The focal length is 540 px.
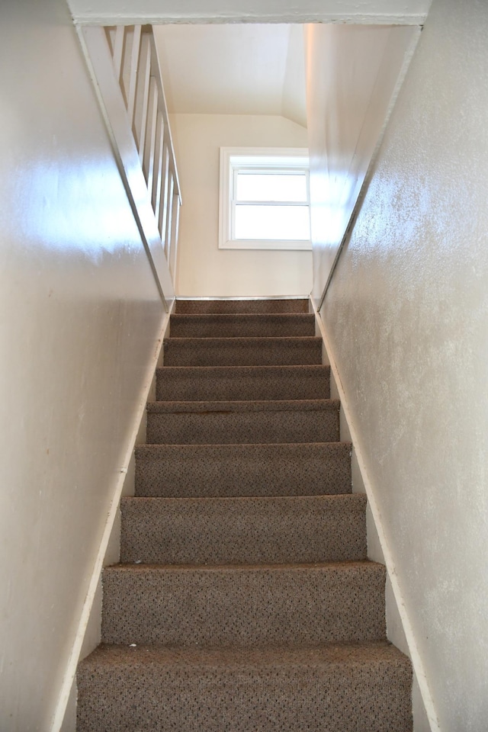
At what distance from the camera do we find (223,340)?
2.99 meters

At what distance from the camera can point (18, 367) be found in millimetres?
1009

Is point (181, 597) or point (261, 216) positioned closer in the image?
point (181, 597)

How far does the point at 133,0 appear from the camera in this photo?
1.21 metres

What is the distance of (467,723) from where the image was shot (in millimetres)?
1016

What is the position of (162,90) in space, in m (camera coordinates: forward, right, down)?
(3.14, -0.47, -1.60)

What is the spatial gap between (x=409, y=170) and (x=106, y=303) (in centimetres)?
95

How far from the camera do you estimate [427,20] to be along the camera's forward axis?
3.93ft

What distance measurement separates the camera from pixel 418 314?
4.17 feet

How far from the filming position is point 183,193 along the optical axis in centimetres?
498

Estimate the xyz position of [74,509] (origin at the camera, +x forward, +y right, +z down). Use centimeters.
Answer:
(137, -43, 36)

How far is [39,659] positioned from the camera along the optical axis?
1.13 meters

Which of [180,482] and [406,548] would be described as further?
[180,482]

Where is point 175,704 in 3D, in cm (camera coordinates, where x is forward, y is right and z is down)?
(128, -16, 80)

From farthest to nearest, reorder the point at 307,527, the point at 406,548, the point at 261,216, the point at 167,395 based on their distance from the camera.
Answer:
the point at 261,216 > the point at 167,395 > the point at 307,527 > the point at 406,548

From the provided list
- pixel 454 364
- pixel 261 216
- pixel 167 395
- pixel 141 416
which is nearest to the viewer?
pixel 454 364

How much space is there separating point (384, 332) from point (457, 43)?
0.76 metres

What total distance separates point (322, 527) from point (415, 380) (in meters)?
0.70

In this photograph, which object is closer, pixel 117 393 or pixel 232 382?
pixel 117 393

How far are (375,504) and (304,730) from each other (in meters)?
0.66

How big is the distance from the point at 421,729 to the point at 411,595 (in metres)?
0.28

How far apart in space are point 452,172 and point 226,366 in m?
1.88

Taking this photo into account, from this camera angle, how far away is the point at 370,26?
180cm
